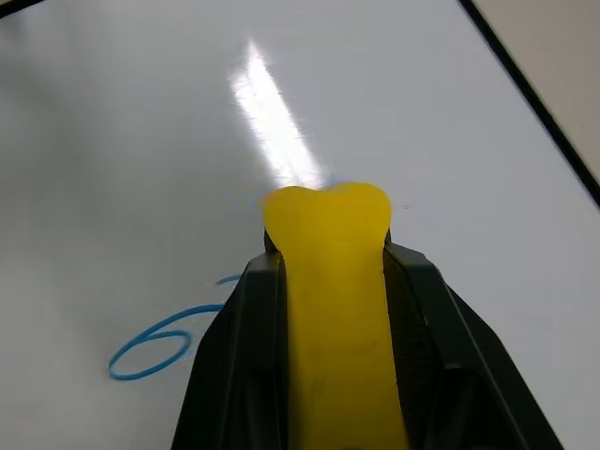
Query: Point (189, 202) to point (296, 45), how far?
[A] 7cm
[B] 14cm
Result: A
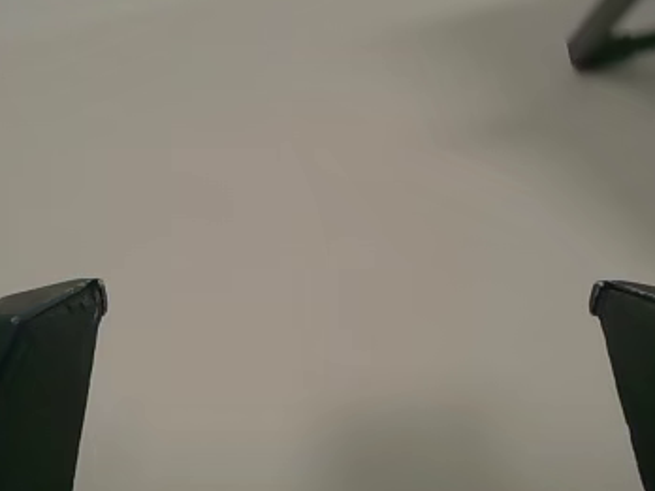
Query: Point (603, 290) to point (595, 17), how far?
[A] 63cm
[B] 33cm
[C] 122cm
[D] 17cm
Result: D
